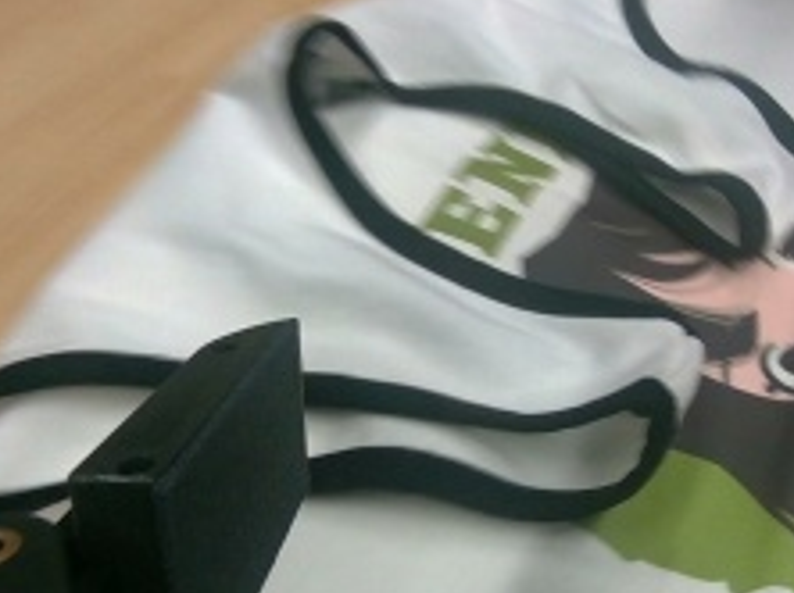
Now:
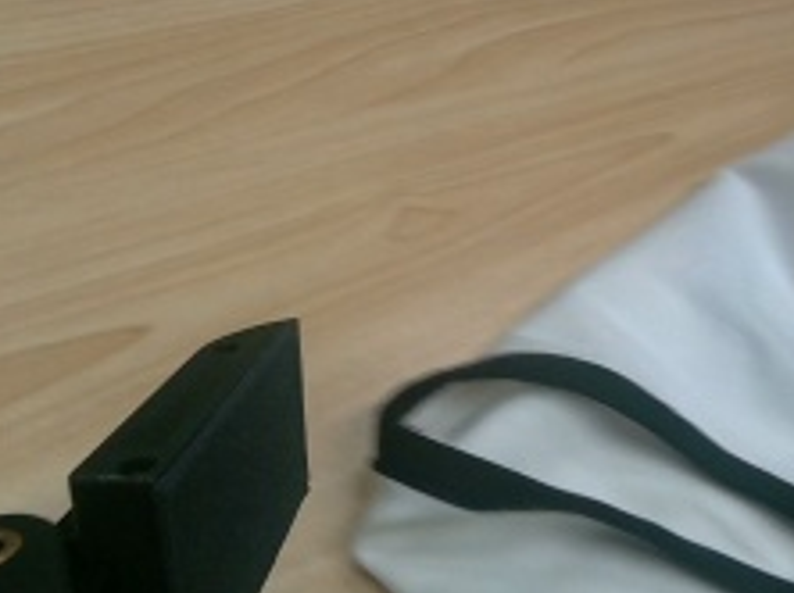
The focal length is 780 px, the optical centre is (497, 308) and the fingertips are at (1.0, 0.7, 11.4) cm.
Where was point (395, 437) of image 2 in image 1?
out of view
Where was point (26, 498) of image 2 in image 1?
out of view
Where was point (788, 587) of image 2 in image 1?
[330, 461]
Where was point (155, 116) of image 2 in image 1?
out of view
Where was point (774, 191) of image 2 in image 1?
[255, 96]
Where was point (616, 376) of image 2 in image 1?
[96, 355]
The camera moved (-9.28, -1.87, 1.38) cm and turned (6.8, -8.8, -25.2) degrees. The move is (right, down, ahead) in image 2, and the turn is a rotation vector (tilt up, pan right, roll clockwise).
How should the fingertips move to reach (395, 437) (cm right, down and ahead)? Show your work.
Same point in image 1: out of view, so can't triangulate
Depth by eye ≈ 15.1 cm
Right of the camera = (x - centre x) * depth / focal length = (395 - 497) * 15.1 / 780 = -2.0 cm
Down from the camera = (y - centre y) * depth / focal length = (437 - 308) * 15.1 / 780 = 2.5 cm
From the fingertips = (right, down, depth) - fingertips = (-2.0, 2.5, 15.1) - (1.0, 0.7, 11.4) = (-3.0, 1.8, 3.7) cm
Between the fingers? no
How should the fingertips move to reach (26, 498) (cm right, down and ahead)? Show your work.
Same point in image 1: out of view, so can't triangulate
Depth by eye ≈ 13.9 cm
Right of the camera = (x - centre x) * depth / focal length = (26 - 497) * 13.9 / 780 = -8.4 cm
Down from the camera = (y - centre y) * depth / focal length = (498 - 308) * 13.9 / 780 = 3.4 cm
From the fingertips = (right, down, depth) - fingertips = (-8.4, 3.4, 13.9) - (1.0, 0.7, 11.4) = (-9.4, 2.7, 2.5) cm
Between the fingers? no
